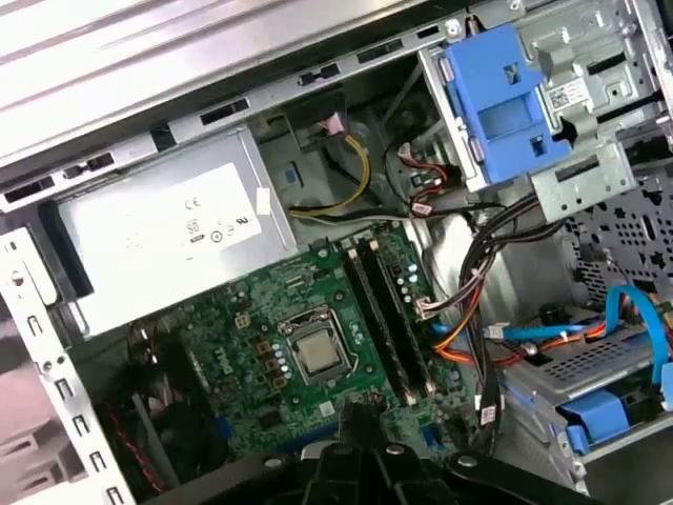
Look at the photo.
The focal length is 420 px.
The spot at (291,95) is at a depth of 228 millimetres.
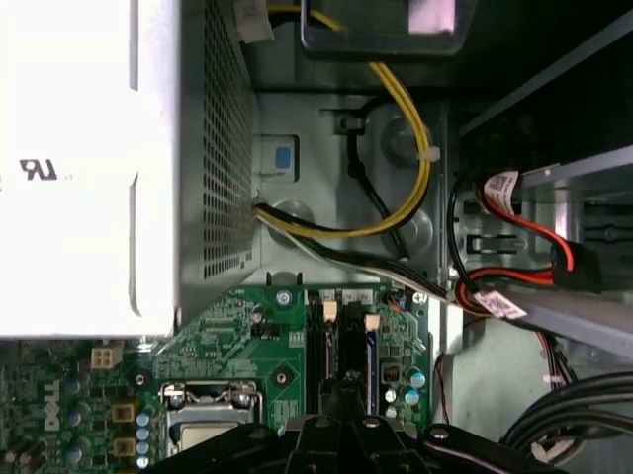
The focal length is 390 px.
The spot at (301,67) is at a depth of 186 millimetres.
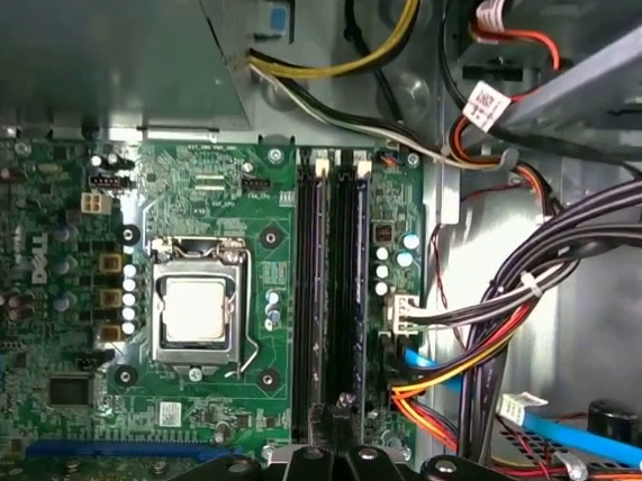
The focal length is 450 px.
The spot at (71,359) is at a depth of 229 millimetres.
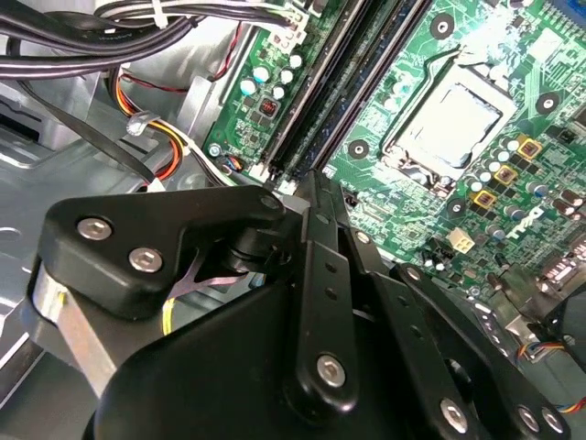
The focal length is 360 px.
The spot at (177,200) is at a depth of 96 millimetres.
